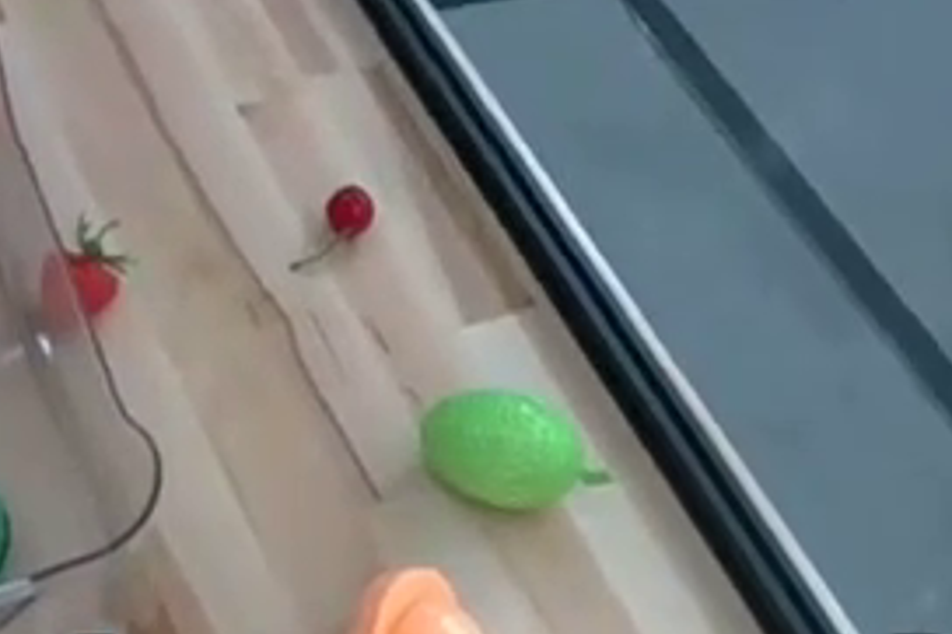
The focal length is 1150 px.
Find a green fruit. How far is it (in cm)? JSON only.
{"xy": [498, 439], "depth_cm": 46.5}
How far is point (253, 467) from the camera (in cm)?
48.1
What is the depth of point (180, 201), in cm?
54.2
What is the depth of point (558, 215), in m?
0.573
